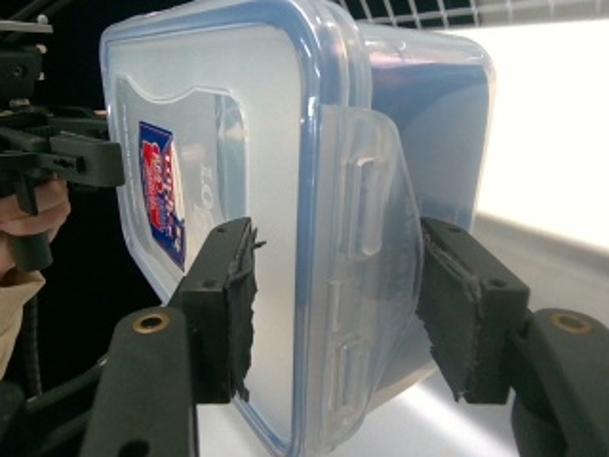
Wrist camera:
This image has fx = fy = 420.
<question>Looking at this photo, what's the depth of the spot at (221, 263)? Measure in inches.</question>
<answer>3.0</answer>
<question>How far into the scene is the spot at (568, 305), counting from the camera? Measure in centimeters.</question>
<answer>32.3</answer>
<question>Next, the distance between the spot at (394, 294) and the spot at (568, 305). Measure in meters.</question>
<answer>0.298</answer>
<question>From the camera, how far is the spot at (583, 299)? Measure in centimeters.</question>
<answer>32.1</answer>
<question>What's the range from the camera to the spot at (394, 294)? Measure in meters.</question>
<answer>0.095</answer>
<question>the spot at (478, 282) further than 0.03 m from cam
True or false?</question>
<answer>true</answer>
